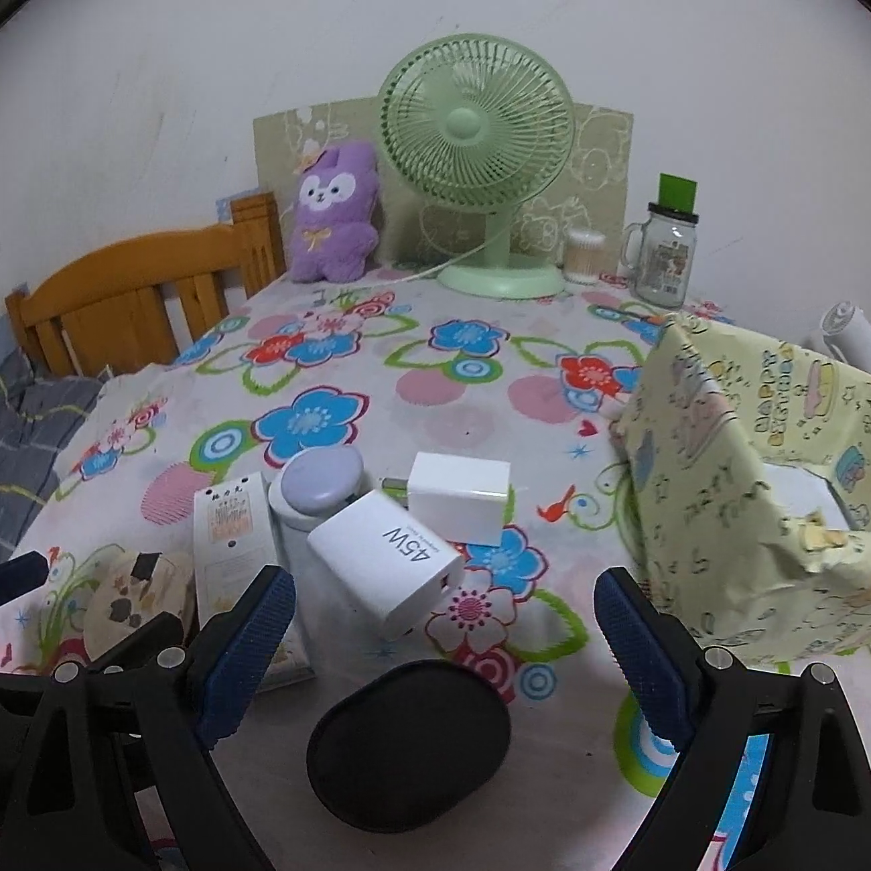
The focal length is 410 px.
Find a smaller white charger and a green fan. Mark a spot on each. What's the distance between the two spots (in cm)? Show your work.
Smaller white charger: pixel (461, 496), depth ≈ 18.1 cm
Green fan: pixel (474, 141), depth ≈ 31.9 cm
Gap across the image ≈ 33.2 cm
Depth gap = 31.9 - 18.1 = 13.8 cm
Total distance = sqrt(gap across the image^2 + depth gap^2) = sqrt(33.2^2 + 13.8^2) = 36.0 cm
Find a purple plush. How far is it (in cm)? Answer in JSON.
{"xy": [333, 215], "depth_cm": 47.9}
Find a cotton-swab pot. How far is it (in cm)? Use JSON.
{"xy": [585, 255], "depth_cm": 50.5}
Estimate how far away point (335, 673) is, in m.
0.151
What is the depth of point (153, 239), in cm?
54.7
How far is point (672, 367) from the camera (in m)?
0.169
